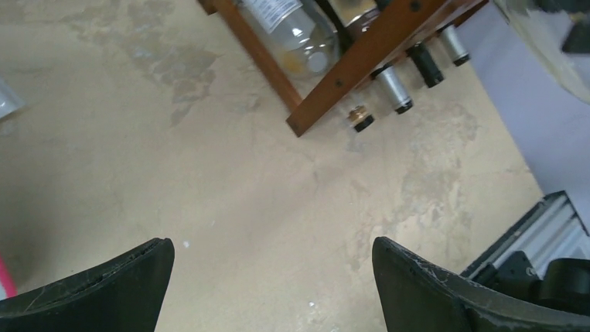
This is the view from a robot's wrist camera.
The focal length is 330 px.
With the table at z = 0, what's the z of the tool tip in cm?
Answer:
I'd estimate 24.2 cm.
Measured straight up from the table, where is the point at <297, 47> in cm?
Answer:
It's 5.9 cm up.
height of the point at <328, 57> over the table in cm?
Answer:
It's 5.3 cm up.
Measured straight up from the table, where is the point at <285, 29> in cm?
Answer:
It's 7.0 cm up.
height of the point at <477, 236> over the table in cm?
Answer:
Its height is 0.0 cm.
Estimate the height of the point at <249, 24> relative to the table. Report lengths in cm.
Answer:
Its height is 4.4 cm.
